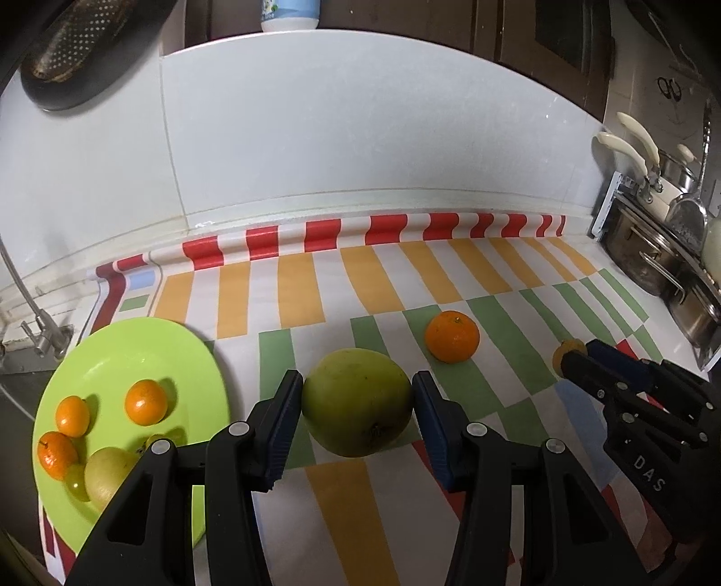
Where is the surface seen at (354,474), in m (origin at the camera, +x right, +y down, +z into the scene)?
(-0.002, 0.101, 0.145)

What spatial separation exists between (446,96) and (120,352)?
41.6cm

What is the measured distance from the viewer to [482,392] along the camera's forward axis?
0.19 meters

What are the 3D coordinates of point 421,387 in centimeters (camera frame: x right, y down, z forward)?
(2.5, 3.1, 10.2)

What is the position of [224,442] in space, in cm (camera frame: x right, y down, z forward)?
(-3.8, 3.9, 6.6)

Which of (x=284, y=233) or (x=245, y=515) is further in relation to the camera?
(x=284, y=233)

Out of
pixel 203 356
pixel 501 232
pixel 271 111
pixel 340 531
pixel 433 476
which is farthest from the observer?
pixel 501 232

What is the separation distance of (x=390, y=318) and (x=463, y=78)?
0.28m

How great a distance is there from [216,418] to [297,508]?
0.07 m

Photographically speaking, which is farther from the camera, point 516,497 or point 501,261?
point 501,261

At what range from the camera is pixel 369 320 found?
0.777 ft

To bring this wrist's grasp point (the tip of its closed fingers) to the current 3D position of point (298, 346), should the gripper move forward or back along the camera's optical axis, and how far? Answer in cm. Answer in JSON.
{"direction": "forward", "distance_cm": 8.3}

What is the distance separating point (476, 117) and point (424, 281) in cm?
21.6

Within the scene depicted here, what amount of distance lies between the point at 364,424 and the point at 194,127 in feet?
0.94

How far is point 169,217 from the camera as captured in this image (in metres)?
0.25

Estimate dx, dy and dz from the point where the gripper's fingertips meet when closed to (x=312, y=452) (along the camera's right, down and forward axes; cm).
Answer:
(-2.8, 5.6, 2.4)

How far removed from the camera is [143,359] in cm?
18.0

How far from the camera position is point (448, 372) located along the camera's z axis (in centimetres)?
20.1

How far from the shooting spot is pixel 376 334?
22.6 cm

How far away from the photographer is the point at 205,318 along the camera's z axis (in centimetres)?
22.8

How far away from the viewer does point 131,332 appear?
0.19 metres

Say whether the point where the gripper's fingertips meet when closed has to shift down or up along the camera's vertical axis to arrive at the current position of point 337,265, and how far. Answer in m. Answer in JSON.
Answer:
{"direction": "up", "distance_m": 0.078}

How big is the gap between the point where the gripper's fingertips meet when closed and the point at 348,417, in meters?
0.04

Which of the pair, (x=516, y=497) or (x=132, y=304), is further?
(x=132, y=304)

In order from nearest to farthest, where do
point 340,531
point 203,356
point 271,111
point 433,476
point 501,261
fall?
point 340,531
point 433,476
point 203,356
point 271,111
point 501,261

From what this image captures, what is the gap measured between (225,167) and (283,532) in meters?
0.31

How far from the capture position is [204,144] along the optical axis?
0.686 feet
